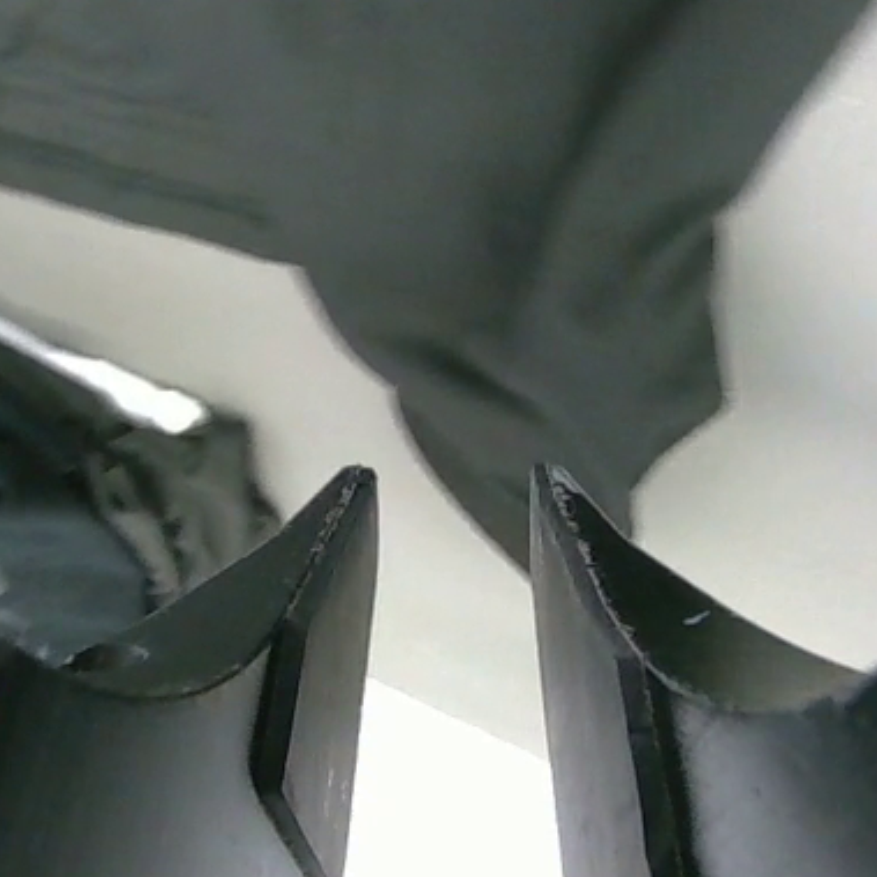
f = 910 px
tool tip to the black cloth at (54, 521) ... 0.19 m
